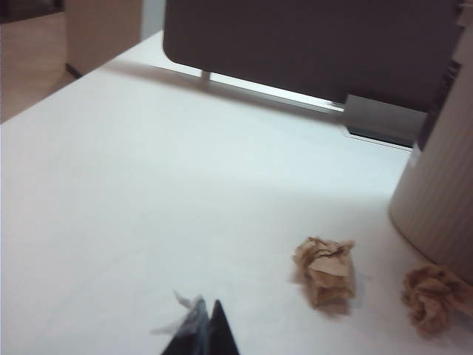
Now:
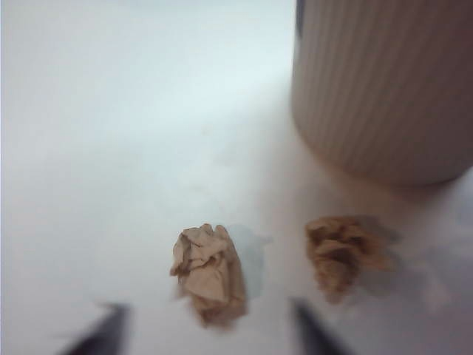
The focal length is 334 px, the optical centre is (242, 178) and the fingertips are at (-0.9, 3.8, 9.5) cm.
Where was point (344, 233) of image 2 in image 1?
[442, 277]
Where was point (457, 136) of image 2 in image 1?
out of view
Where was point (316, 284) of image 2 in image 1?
[409, 321]
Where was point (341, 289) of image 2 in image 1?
[432, 332]
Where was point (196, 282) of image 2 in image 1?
[321, 265]
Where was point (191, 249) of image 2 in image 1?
[318, 246]
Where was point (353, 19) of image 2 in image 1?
out of view
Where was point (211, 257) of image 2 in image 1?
[339, 248]
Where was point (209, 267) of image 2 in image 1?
[334, 257]
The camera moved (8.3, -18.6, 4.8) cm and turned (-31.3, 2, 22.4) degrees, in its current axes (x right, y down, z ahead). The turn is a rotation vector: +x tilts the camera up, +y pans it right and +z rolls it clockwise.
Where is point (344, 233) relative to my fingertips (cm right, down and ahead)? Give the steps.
Same point in image 1: (442, 277)
Lens distortion: small
With the camera's turn undone = (442, 277) rotated by (31.3, -2, -22.4) degrees = (423, 9)
Parallax in y = 9 - 233 = -224 px
Pixels from centre = 9 - 178 = -169 px
Depth = (focal length · move down - pixels from centre · move ahead) / parallax = (334 · (-18.6) - (-169) · 4.8) / (-224) = (-6212.4 - (-811.2)) / (-224) = -5401.2 / (-224) = 24.1 cm
Right of the camera = (x - centre x) · depth / focal length = (344 - 242) · 24.1 / 334 = 7.4 cm
Down from the camera = (y - centre y) · depth / focal length = (233 - 178) · 24.1 / 334 = 4.0 cm
Offset = (right, down, depth) - fingertips = (7.4, 4.0, 24.1) - (-0.9, 3.8, 9.5) = (8.3, 0.2, 14.6) cm
Between the fingers? no
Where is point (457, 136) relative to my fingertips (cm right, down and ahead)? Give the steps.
Same point in image 1: out of view, so can't triangulate
Depth ≈ 21.6 cm
Right of the camera ≈ 13.7 cm
Down from the camera ≈ -2.7 cm
Offset = (right, down, depth) - fingertips = (13.7, -2.7, 21.6) - (-0.9, 3.8, 9.5) = (14.6, -6.5, 12.1) cm
Between the fingers? no
